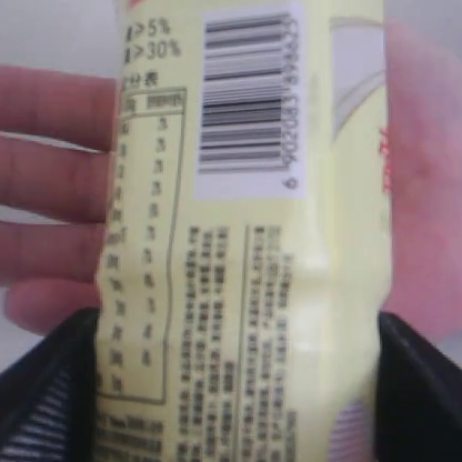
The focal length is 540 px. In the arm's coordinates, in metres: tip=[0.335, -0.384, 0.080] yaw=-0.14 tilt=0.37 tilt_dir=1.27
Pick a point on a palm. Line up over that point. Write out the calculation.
Palm: at (461, 219)
Going straight down, the gripper lands at: (244, 350)
Offset right in the picture ≈ 0.057 m
Offset up in the picture ≈ 0.028 m
Picture right, in the arm's axes = (cos(yaw), sin(yaw)) = (cos(-0.14), sin(-0.14)) = (0.990, -0.140)
Picture up, in the arm's axes = (-sin(yaw), cos(yaw)) = (0.140, 0.990)
Move = offset right × picture right + offset up × picture up = 0.057 × (0.990, -0.140) + 0.028 × (0.140, 0.990) = (0.060, 0.020) m
Goal = tip + move = (0.335, -0.384) + (0.060, 0.020) = (0.395, -0.364) m
Distance to move = √(0.060² + 0.020²) = 0.063 m
Lined up before moving (within 0.02 m)? 0.063 ≥ 0.02, so no
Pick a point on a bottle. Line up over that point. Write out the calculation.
Bottle: at (250, 242)
Going straight down, the gripper lands at: (244, 350)
Offset right in the picture ≈ -0.003 m
Offset up in the picture ≈ 0.026 m
Picture right, in the arm's axes = (cos(yaw), sin(yaw)) = (cos(-0.14), sin(-0.14)) = (0.990, -0.140)
Picture up, in the arm's axes = (-sin(yaw), cos(yaw)) = (0.140, 0.990)
Move = offset right × picture right + offset up × picture up = -0.003 × (0.990, -0.140) + 0.026 × (0.140, 0.990) = (0.001, 0.026) m
Goal = tip + move = (0.335, -0.384) + (0.001, 0.026) = (0.336, -0.358) m
Distance to move = √(0.001² + 0.026²) = 0.026 m
Lined up before moving (within 0.02 m)? 0.026 ≥ 0.02, so no
